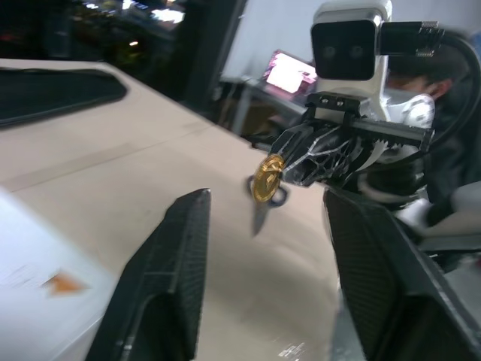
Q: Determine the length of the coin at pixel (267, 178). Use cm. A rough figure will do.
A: 2 cm
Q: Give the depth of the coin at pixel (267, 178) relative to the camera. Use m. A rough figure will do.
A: 0.12 m
